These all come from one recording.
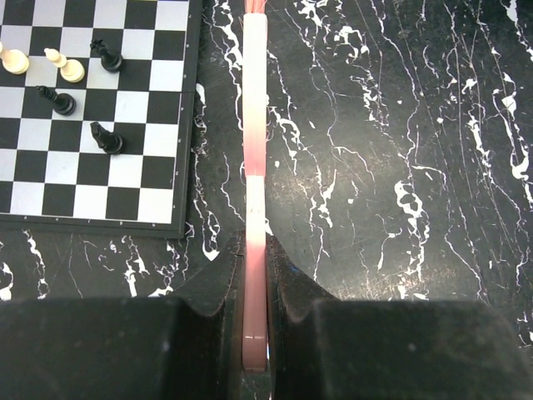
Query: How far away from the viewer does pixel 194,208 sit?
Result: 36.4 centimeters.
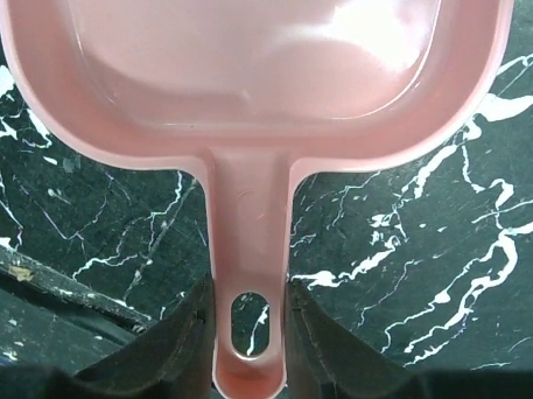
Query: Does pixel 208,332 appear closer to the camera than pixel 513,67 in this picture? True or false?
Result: True.
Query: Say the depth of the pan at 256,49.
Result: 14.9 centimeters.
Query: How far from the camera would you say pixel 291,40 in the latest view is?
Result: 14.7 centimeters.
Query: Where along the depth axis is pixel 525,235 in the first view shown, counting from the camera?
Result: 34.8 centimeters.
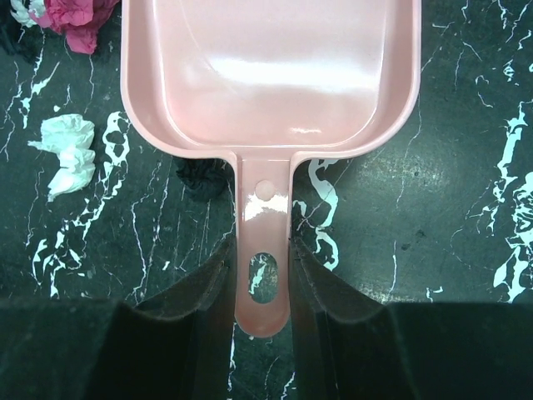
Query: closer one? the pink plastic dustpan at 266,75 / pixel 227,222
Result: The pink plastic dustpan at 266,75.
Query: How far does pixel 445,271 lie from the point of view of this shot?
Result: 22.1 centimeters.
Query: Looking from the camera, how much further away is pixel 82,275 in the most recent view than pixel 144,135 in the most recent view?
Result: 12.6 centimeters.
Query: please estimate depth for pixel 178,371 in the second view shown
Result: 7.3 centimeters.
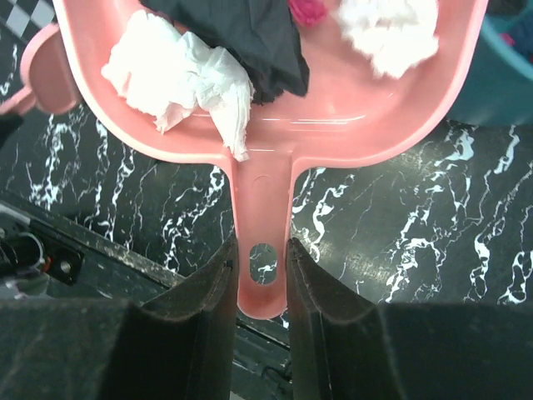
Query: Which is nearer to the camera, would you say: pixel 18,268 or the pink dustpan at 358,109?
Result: The pink dustpan at 358,109.
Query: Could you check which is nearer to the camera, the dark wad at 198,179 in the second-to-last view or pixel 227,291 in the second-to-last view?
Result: Pixel 227,291 in the second-to-last view.
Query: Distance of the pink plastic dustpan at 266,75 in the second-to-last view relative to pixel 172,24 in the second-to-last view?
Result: 5.7 centimeters.
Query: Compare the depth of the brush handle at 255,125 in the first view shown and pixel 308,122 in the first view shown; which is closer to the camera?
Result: The brush handle at 255,125 in the first view shown.
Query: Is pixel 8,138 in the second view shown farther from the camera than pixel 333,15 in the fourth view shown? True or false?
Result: True.
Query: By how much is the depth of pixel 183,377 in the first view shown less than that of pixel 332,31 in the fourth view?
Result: 8.3 centimeters.
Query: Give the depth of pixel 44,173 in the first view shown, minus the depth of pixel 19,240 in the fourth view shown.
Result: -21.5 centimeters.
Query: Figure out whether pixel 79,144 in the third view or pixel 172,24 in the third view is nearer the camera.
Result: Pixel 172,24 in the third view.
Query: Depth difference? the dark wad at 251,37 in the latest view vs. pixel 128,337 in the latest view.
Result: 8.4 centimeters.
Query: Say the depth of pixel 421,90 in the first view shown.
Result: 36.6 centimeters.
